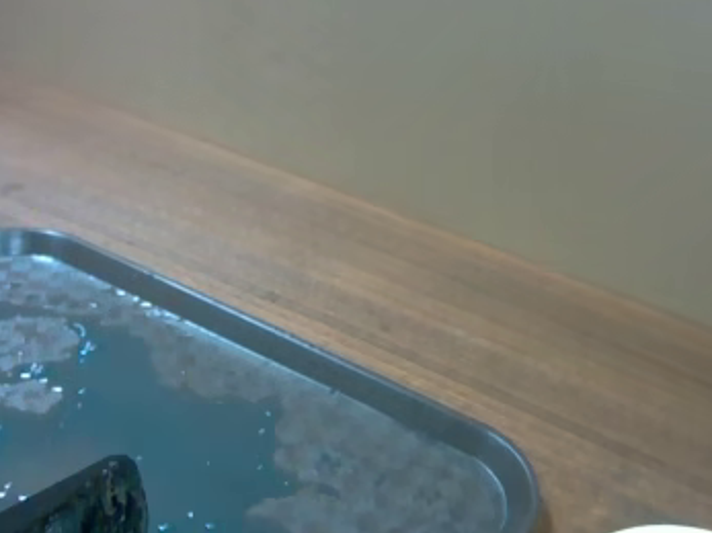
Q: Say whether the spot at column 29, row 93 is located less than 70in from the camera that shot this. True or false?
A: true
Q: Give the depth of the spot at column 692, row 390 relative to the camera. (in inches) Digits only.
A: 18.3
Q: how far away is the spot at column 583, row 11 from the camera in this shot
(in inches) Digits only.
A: 20.7
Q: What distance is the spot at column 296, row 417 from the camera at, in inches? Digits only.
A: 15.1
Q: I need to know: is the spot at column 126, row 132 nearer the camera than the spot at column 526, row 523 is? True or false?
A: false
